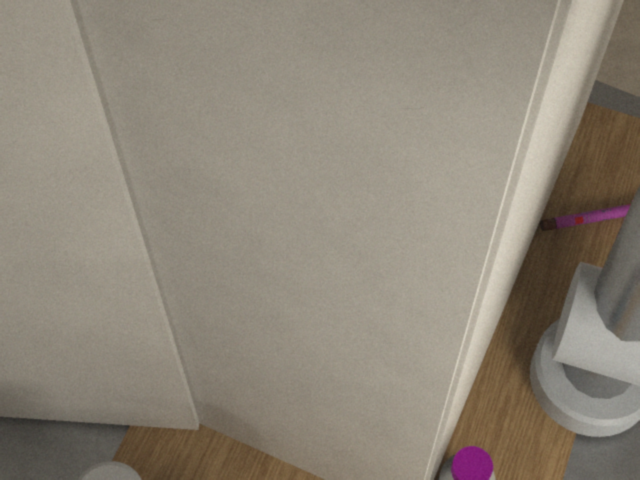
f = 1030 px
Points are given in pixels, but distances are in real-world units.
From pixel 442,172 to pixel 143,459 it is fifty-four centimetres.
Of pixel 281,52 and pixel 554,294, the one in front from the camera's view is pixel 281,52.
The camera depth at pixel 78,432 is eighty-nine centimetres.
Pixel 143,459 has a depth from the camera of eighty-eight centimetres.
